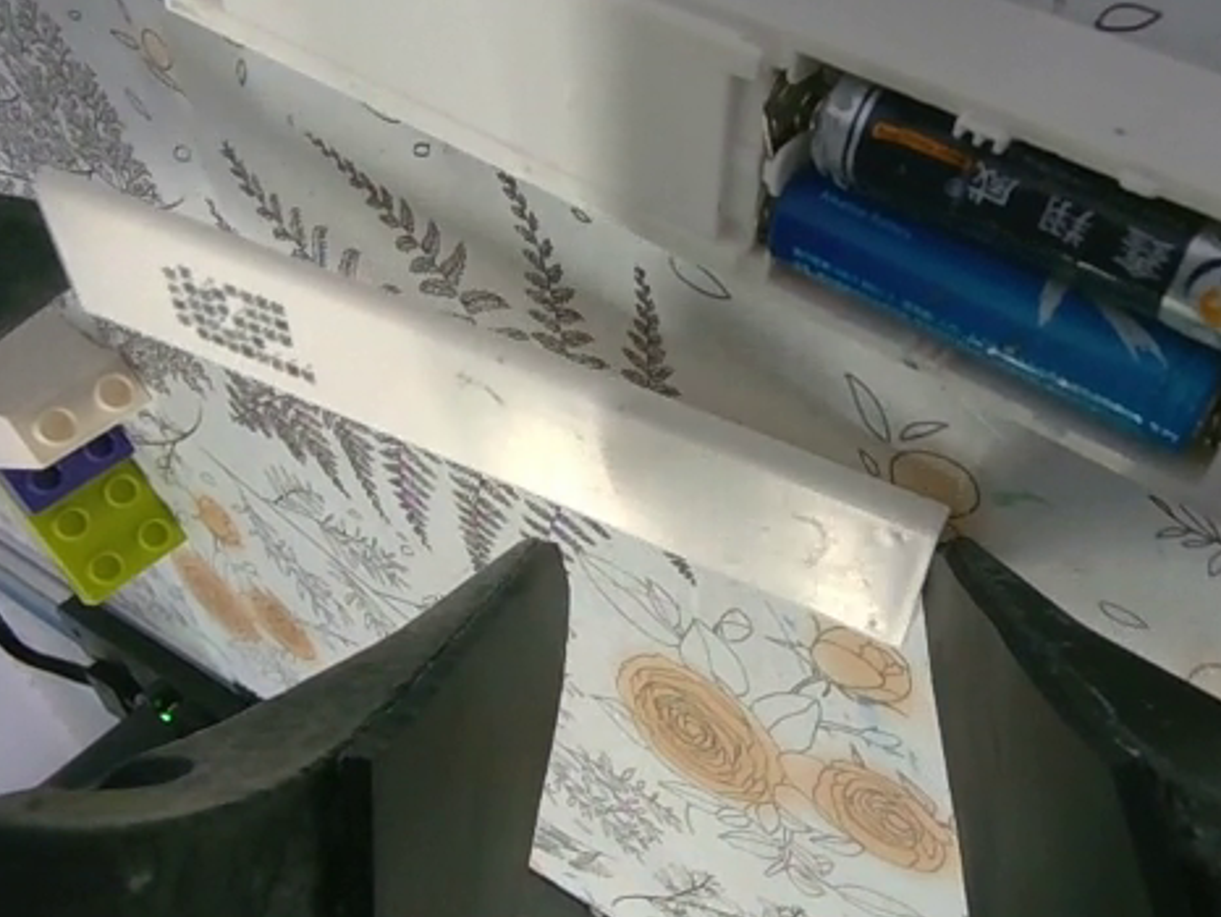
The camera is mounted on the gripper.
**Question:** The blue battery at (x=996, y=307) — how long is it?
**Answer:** 4.3 centimeters

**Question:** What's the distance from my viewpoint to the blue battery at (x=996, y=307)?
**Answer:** 9.8 centimeters

